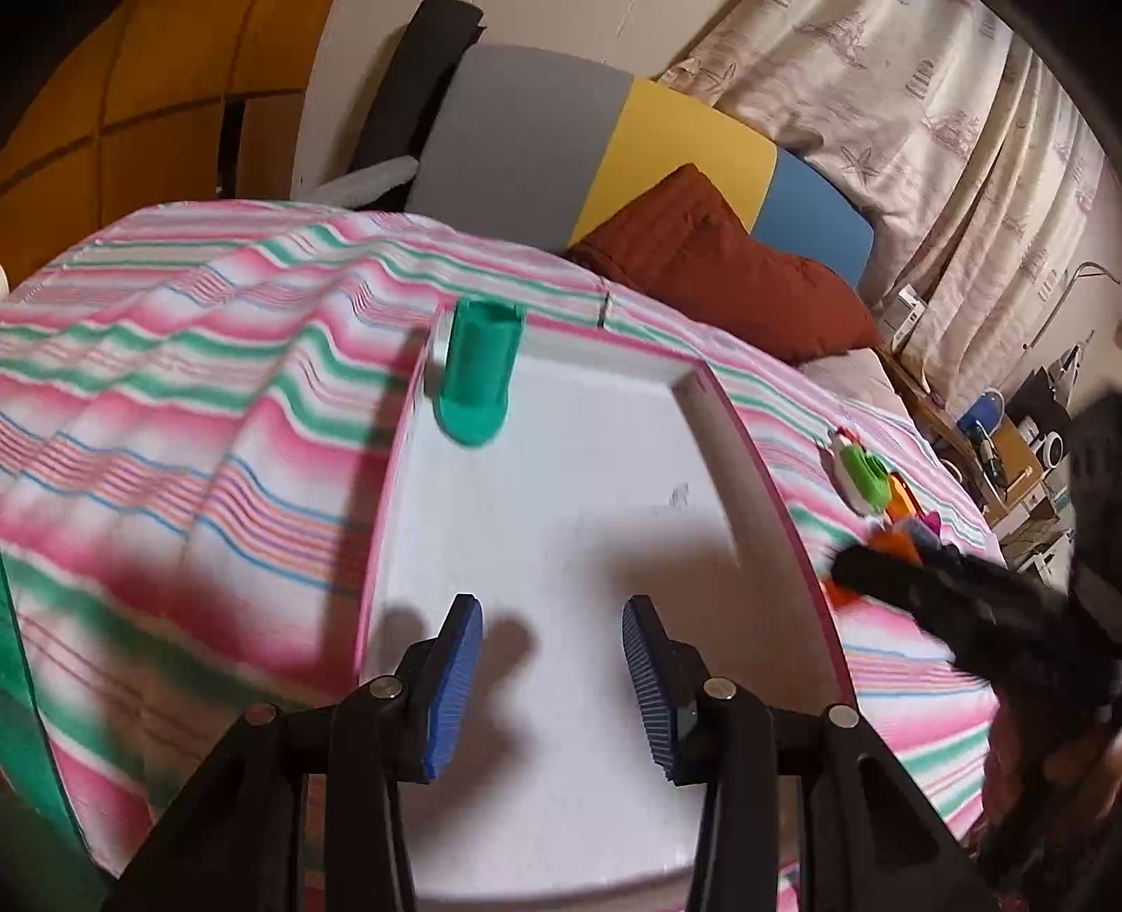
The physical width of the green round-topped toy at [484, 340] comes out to 33 mm.
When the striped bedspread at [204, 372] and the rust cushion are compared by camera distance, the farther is the rust cushion.
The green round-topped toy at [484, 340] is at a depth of 189 mm.
